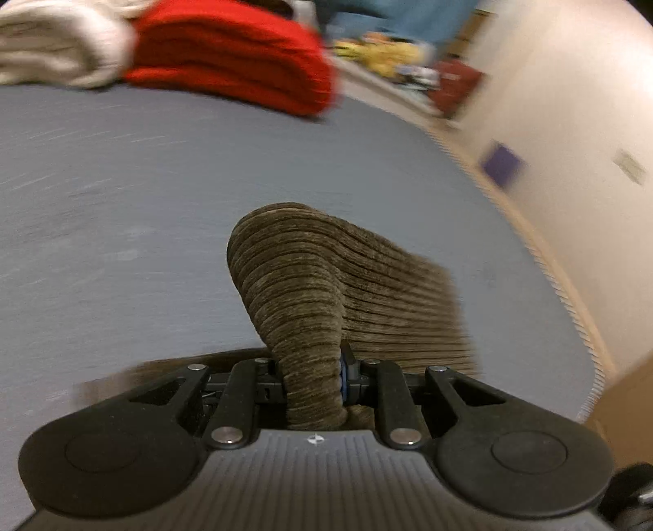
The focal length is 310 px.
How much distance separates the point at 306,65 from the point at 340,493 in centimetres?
82.6

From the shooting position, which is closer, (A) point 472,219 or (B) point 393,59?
(A) point 472,219

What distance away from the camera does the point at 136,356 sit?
23.0cm

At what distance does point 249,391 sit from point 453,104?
1799 mm

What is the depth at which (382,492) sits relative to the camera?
0.149ft

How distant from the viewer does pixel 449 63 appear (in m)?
1.382

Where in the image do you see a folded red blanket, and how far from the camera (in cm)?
[229,53], 57.6 cm

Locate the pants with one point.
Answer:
[327, 282]

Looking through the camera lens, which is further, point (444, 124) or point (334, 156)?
point (444, 124)

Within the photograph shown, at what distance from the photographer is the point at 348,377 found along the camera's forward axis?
4.17 inches

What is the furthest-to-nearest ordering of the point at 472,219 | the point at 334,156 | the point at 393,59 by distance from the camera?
the point at 393,59, the point at 472,219, the point at 334,156

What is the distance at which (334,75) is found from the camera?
0.728 meters

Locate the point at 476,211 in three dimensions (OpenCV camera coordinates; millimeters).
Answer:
(546, -216, 931)

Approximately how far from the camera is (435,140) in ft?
4.773

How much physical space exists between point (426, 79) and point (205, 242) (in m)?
1.696

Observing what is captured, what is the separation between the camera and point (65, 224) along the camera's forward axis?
26.9cm

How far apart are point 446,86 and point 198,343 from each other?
5.873 ft

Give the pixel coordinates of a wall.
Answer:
(571,123)

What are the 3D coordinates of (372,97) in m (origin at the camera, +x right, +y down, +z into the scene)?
(0.277, -0.889, 1.330)

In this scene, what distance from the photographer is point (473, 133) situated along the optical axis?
1573mm
